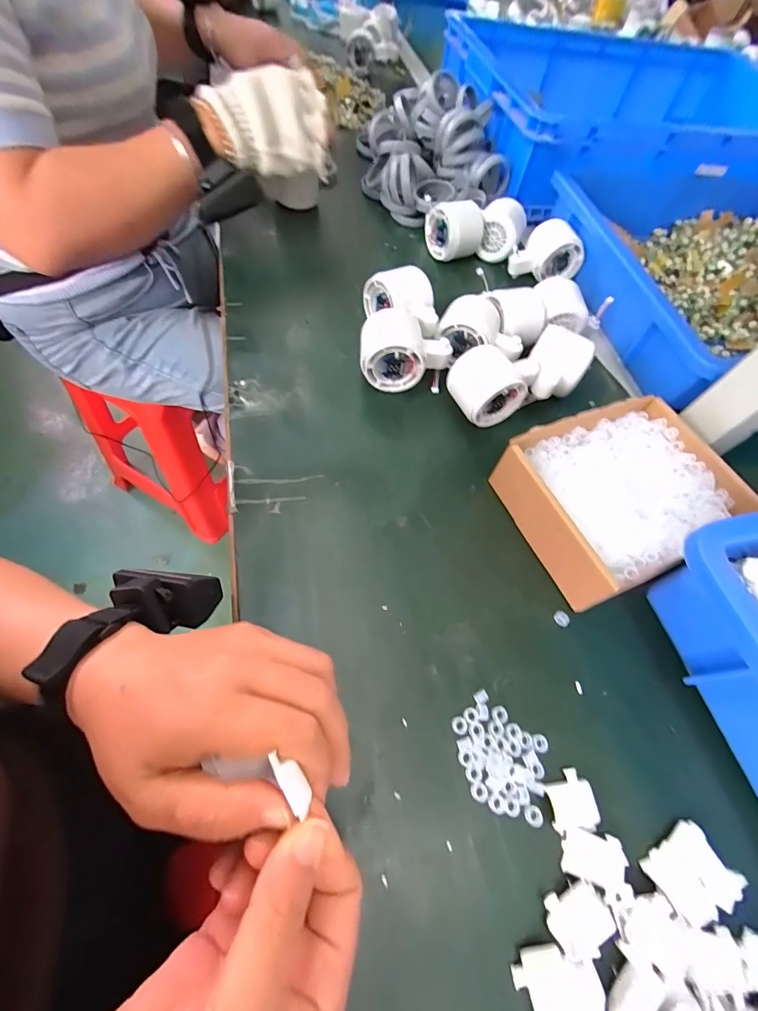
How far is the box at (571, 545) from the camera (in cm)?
33.5
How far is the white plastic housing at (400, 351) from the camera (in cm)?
38.6
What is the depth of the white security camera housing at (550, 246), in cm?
50.7
